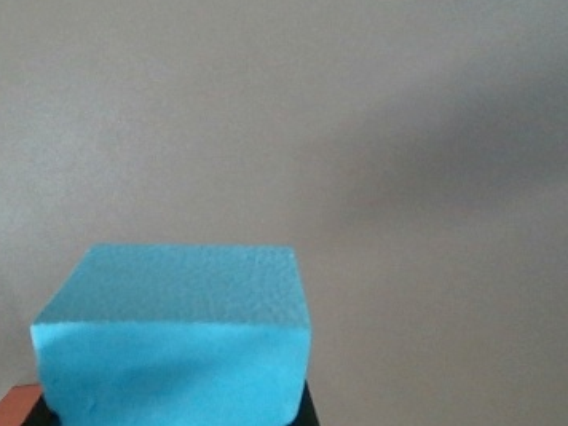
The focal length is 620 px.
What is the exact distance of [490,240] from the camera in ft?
1.238

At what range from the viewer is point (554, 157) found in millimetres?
365

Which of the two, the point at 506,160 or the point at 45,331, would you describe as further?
the point at 506,160

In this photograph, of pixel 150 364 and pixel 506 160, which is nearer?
pixel 150 364

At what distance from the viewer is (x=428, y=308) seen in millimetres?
388

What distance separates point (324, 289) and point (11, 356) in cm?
21.7

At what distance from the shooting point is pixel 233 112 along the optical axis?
1.197 ft

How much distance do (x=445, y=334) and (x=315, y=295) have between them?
0.270 feet

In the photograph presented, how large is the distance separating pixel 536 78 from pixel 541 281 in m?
0.118

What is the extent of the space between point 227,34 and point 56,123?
0.119 metres

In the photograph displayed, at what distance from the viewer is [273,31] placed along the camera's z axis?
1.161 ft

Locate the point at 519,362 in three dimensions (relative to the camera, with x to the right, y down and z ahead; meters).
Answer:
(0.141, 0.091, 0.393)

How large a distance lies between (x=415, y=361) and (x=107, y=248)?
27.3 centimetres

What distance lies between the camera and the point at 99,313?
0.422 feet

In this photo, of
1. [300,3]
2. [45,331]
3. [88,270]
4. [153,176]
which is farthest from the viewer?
[153,176]

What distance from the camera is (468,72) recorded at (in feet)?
1.169

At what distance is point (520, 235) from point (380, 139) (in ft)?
0.325

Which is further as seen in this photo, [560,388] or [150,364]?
[560,388]

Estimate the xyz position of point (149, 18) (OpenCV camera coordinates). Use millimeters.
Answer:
(-79, -115, 354)

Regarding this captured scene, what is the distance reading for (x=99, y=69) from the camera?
361mm

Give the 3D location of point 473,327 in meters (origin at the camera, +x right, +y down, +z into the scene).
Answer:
(0.113, 0.069, 0.389)

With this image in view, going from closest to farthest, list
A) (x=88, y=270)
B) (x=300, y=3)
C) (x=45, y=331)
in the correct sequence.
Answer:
(x=45, y=331), (x=88, y=270), (x=300, y=3)

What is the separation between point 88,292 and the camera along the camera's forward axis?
0.139m
